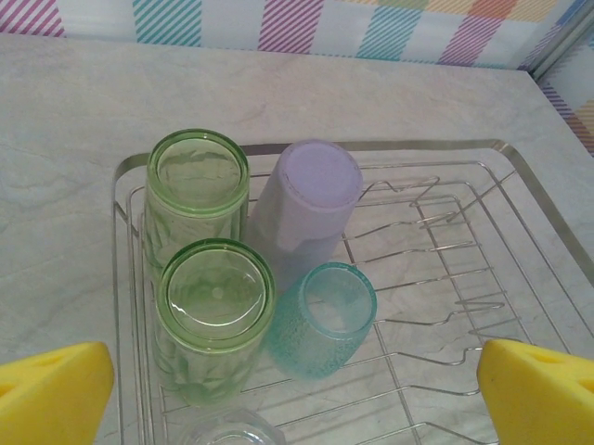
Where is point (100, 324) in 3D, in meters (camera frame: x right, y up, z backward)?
(-0.163, -0.087, -0.309)

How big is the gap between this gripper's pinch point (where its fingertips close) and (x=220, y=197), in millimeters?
136

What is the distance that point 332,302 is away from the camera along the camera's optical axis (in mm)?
238

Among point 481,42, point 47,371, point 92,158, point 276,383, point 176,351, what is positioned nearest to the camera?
point 47,371

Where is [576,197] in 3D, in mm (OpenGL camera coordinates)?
(442, 41, -559)

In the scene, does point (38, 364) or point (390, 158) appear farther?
point (390, 158)

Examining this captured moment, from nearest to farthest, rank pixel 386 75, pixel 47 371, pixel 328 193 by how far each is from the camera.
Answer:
pixel 47 371
pixel 328 193
pixel 386 75

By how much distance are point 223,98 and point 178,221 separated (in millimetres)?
322

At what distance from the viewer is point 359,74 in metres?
0.58

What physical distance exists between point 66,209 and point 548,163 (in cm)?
68.2

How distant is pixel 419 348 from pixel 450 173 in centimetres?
26.4

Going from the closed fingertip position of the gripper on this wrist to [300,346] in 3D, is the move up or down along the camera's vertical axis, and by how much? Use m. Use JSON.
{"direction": "down", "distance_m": 0.047}

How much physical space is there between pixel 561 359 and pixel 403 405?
0.30 m

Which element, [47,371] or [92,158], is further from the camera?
[92,158]

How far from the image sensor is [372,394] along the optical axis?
33.4 centimetres

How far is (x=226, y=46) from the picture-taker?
1.798 feet

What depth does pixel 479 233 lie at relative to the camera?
471 millimetres

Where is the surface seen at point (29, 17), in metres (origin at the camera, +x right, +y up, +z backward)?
(-0.327, 0.258, -0.450)

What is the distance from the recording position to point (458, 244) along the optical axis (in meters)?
0.45

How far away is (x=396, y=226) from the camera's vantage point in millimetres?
443

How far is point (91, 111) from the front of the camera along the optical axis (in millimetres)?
420

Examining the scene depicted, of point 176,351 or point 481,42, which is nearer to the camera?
point 176,351

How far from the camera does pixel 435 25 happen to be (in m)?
0.61

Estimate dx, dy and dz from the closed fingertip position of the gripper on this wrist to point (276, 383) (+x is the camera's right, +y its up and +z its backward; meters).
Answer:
(-0.014, -0.104, -0.224)

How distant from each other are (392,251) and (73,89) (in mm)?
423

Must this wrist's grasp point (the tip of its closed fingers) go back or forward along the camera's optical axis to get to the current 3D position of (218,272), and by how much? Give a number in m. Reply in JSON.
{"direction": "forward", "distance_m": 0.094}

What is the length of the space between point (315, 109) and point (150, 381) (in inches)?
15.44
